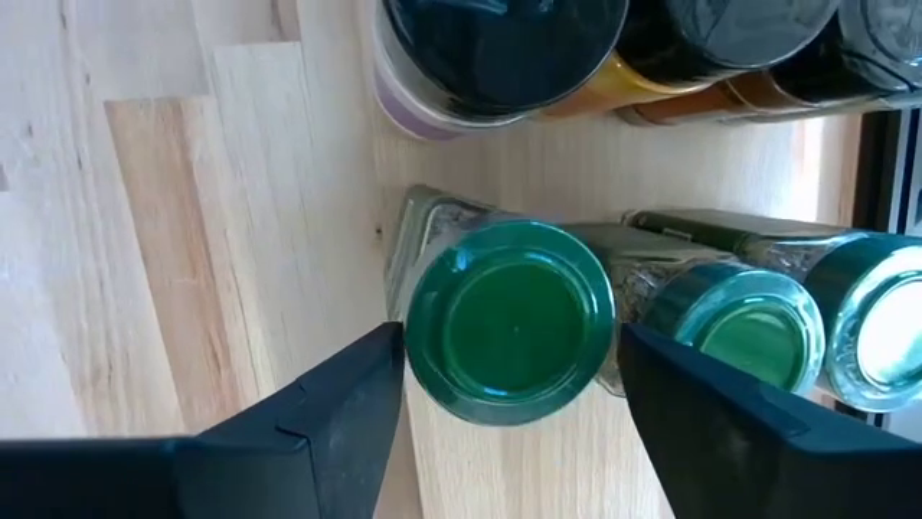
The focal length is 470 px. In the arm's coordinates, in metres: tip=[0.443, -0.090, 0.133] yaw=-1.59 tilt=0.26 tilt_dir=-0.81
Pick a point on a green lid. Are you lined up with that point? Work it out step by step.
Green lid: at (507, 339)
Spot straight below the gripper: (515, 339)
Offset right in the image: about -0.005 m
Offset up in the image: about 0.004 m
Image right, in the arm's axes = (cos(yaw), sin(yaw)) = (cos(-1.59), sin(-1.59)) = (-0.019, -1.000)
Image up, in the arm's axes = (-sin(yaw), cos(yaw)) = (1.000, -0.019)
Move = offset right * image right + offset up * image up = -0.005 * (-0.019, -1.000) + 0.004 * (1.000, -0.019) = (0.004, 0.005) m
New position = tip + move = (0.443, -0.090) + (0.004, 0.005) = (0.447, -0.085) m
Distance to move = sqrt(0.004^2 + 0.005^2) = 0.006 m
Lined up (within 0.02 m)? 0.006 < 0.02, so yes
